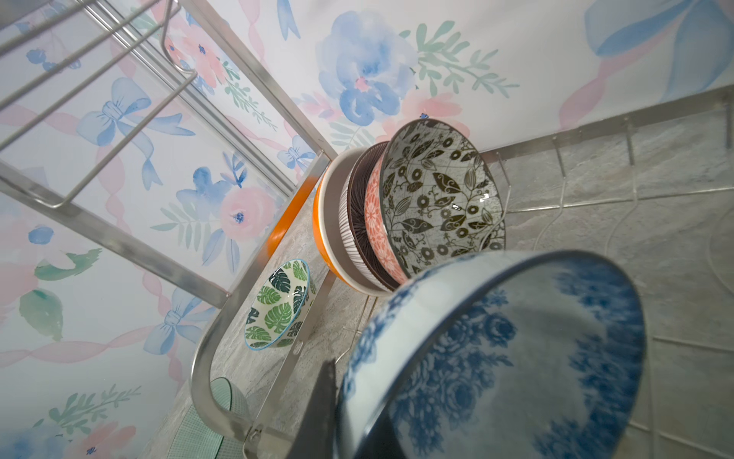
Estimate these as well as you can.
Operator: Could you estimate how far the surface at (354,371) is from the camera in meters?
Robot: 0.069 m.
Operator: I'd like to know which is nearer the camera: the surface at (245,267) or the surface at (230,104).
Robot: The surface at (245,267).
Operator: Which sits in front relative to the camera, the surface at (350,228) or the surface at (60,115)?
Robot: The surface at (350,228).
